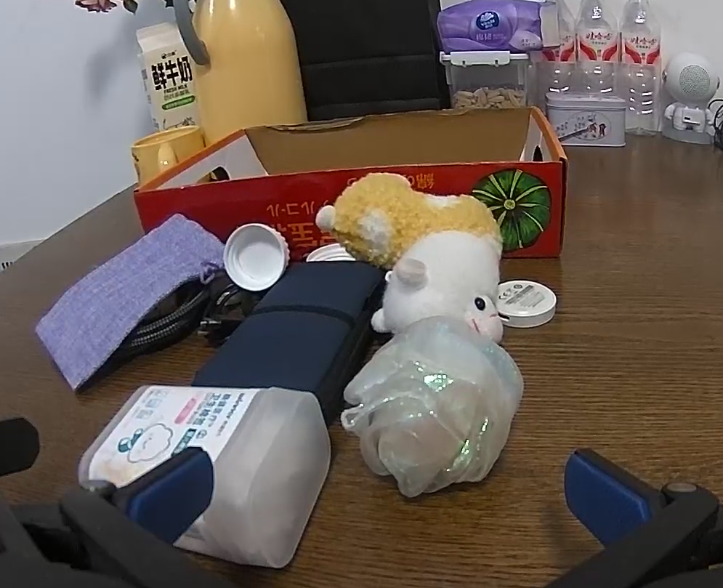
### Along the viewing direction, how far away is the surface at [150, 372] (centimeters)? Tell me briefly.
Somewhere near 30.2 cm.

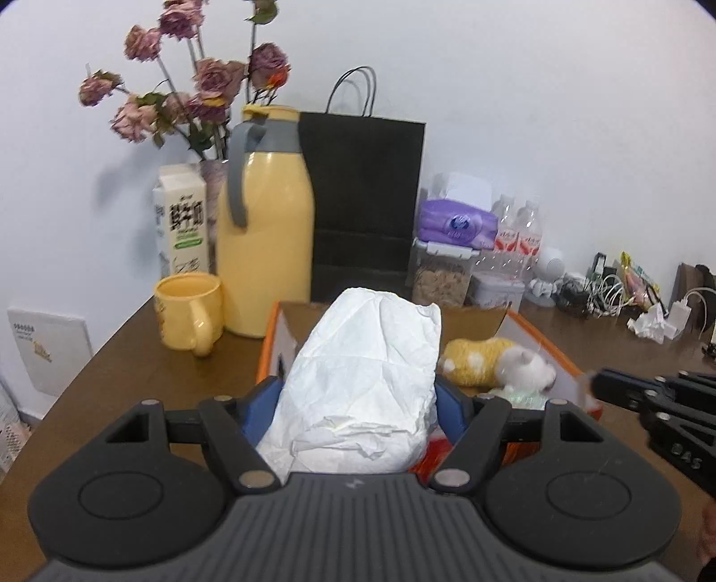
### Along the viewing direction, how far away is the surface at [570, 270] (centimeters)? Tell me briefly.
Somewhere near 72.9 cm.

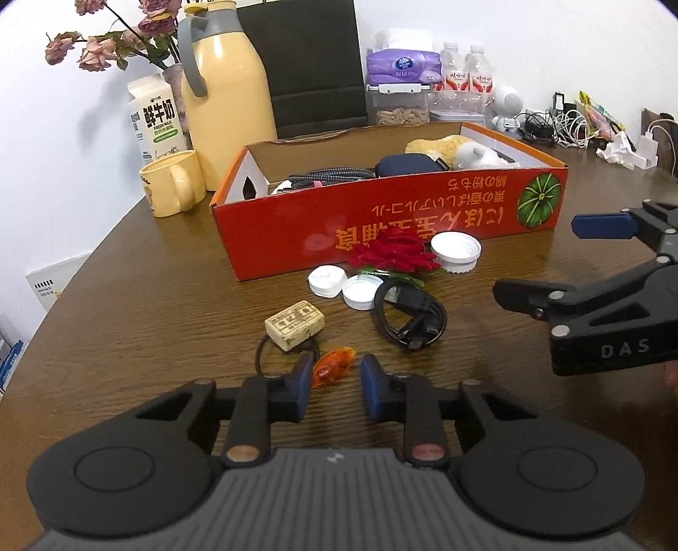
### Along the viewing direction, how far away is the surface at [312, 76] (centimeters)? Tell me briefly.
Somewhere near 48.7 cm.

